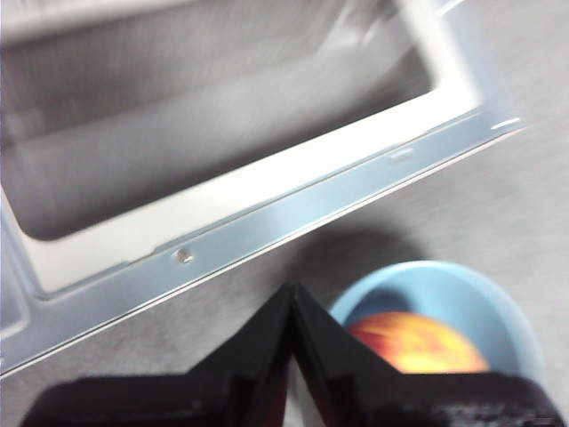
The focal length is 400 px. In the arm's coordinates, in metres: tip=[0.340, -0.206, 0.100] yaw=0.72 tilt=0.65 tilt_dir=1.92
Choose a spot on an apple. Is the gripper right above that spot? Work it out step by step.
Apple: pixel (415, 342)
Where the gripper would land: (245, 303)
Error right in the picture ≈ 0.067 m
Error up in the picture ≈ -0.018 m
Picture right, in the arm's axes = (cos(yaw), sin(yaw)) = (cos(0.72), sin(0.72)) = (0.752, 0.659)
Picture up, in the arm's axes = (-sin(yaw), cos(yaw)) = (-0.659, 0.752)
Move = error right × picture right + error up × picture up = 0.067 × (0.752, 0.659) + (-0.018) × (-0.659, 0.752) = (0.062, 0.031) m
Target = tip + move = (0.340, -0.206) + (0.062, 0.031) = (0.402, -0.175) m
Length of the move = √(0.062² + 0.031²) = 0.069 m
Lined up (within 0.02 m)? 0.069 ≥ 0.02, so no
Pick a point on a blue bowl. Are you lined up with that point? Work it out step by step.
Blue bowl: pixel (449, 293)
Where the gripper would land: (245, 303)
Error right in the picture ≈ 0.100 m
Error up in the picture ≈ 0.005 m
Picture right, in the arm's axes = (cos(yaw), sin(yaw)) = (cos(0.72), sin(0.72)) = (0.752, 0.659)
Picture up, in the arm's axes = (-sin(yaw), cos(yaw)) = (-0.659, 0.752)
Move = error right × picture right + error up × picture up = 0.100 × (0.752, 0.659) + 0.005 × (-0.659, 0.752) = (0.072, 0.070) m
Target = tip + move = (0.340, -0.206) + (0.072, 0.070) = (0.412, -0.136) m
Length of the move = √(0.072² + 0.070²) = 0.100 m
Lined up (within 0.02 m)? 0.100 ≥ 0.02, so no
